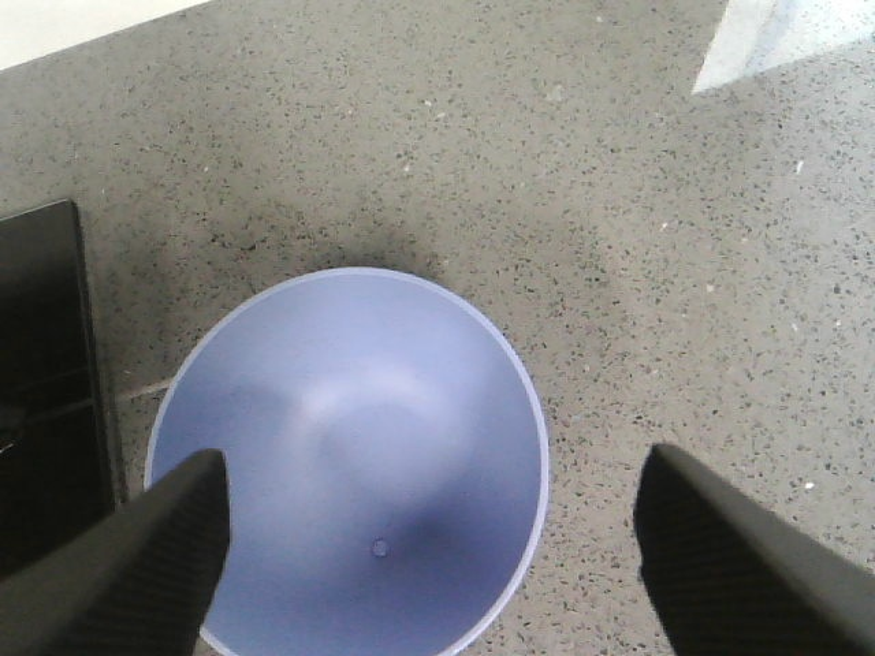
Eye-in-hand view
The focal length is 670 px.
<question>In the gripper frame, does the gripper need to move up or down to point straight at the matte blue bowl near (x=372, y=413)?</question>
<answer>down</answer>
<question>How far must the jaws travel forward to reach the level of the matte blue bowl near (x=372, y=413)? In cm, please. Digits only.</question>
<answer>18.3</answer>
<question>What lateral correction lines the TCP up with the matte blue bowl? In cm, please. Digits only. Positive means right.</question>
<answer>-3.1</answer>
